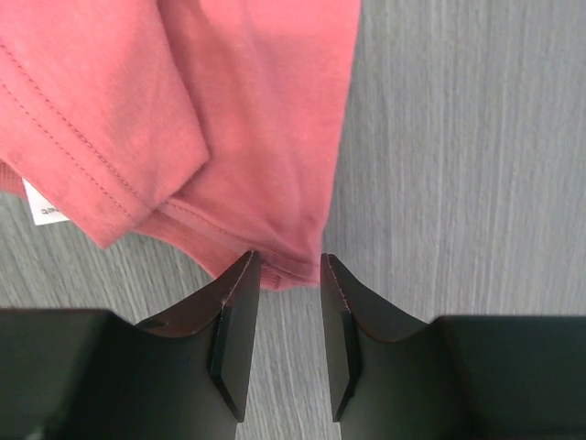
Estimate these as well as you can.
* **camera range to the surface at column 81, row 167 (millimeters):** 107
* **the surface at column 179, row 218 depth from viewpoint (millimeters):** 139
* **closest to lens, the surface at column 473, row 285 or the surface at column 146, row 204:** surface at column 146, row 204
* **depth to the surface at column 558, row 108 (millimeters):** 212
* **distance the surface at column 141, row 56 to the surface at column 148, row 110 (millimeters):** 16
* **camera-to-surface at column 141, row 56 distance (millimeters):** 105
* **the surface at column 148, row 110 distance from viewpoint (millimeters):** 111
